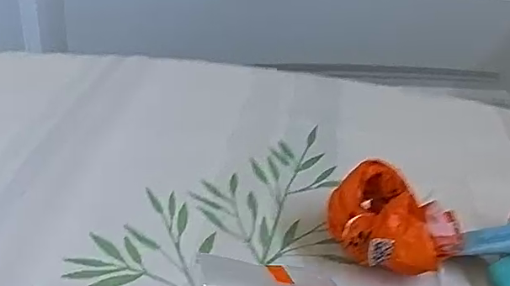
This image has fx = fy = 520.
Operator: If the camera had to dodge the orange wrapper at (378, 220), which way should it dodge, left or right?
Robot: left
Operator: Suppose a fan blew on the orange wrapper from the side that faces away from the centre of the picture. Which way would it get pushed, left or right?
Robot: left
